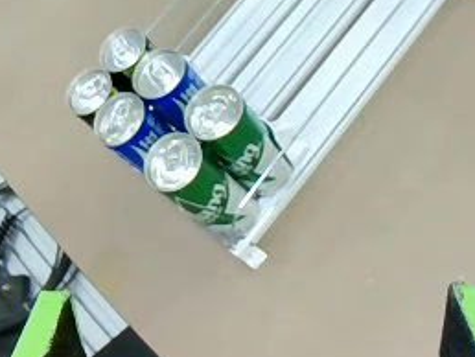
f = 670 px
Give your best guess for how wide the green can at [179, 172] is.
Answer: 4.5 cm
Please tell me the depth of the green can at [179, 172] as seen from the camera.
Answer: 52.6 cm
